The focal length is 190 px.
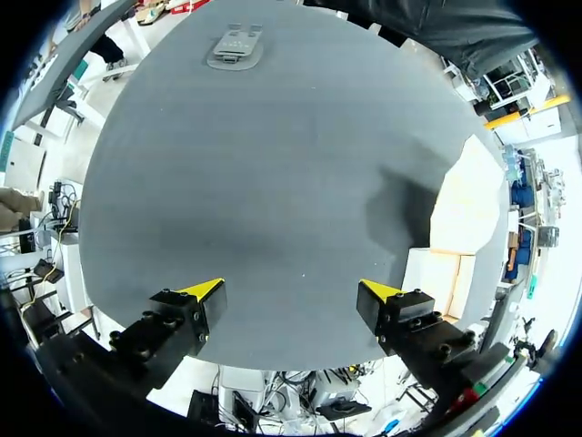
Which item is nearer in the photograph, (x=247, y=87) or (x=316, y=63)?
(x=247, y=87)

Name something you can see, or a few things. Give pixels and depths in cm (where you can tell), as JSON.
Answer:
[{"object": "box", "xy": [458, 228]}, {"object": "table", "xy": [272, 182], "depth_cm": 21.6}, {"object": "phone stand", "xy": [235, 46]}]

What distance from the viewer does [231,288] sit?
203 millimetres

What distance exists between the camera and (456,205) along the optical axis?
191 mm

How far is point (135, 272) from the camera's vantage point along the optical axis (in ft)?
0.580

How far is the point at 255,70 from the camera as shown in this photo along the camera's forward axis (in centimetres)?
21.6

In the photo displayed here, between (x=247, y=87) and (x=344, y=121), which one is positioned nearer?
(x=247, y=87)

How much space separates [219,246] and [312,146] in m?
0.162

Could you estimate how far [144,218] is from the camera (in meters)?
0.183

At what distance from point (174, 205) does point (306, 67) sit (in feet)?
0.882

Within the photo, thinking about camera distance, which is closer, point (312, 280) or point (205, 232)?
point (205, 232)

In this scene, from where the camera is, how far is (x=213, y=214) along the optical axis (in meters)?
0.202

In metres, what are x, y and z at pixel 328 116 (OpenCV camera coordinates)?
(0.049, -0.131, 0.234)

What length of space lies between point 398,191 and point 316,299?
192 millimetres

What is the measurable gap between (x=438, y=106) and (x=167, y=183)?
0.542 metres

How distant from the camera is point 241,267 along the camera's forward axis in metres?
0.206

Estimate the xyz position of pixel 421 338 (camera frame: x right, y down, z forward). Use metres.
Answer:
(0.046, 0.045, 0.047)

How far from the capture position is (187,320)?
0.201 ft
